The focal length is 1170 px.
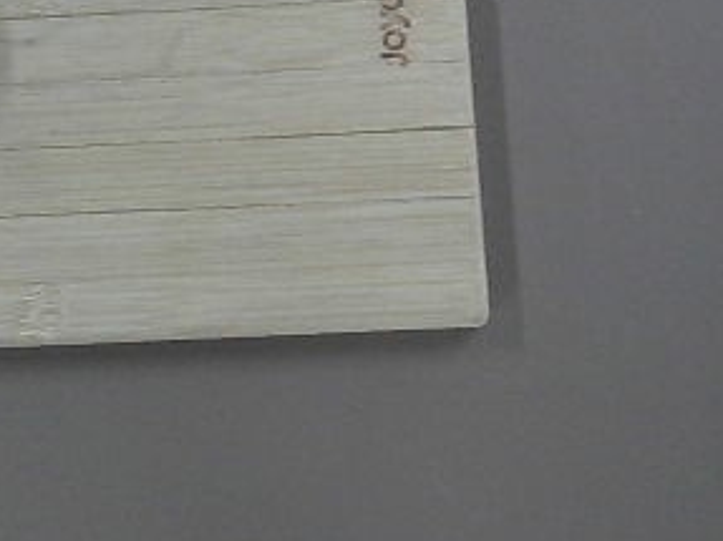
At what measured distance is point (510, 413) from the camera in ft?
1.271

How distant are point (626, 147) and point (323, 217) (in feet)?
0.342

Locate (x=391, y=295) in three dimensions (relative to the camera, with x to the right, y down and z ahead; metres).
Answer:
(0.010, 0.008, 0.377)

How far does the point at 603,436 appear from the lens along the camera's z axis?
0.386 m

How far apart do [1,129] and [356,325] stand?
0.134m

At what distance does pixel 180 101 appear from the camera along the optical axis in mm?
382

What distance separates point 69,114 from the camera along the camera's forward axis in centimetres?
38.2

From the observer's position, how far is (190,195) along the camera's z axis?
38.0cm

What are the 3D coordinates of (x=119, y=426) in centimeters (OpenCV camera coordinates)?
(-8.0, 5.2, 38.9)

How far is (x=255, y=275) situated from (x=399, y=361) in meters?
0.055

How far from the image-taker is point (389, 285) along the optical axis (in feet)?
1.237

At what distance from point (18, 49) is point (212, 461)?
15.2 centimetres

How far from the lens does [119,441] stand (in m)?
0.389

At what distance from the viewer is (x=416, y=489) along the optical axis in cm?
38.6

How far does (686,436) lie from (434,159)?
12.0 cm

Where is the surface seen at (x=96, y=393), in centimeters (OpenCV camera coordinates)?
(-8.8, 4.1, 39.0)

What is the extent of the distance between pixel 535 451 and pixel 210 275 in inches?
4.70

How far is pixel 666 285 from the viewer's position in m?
0.390
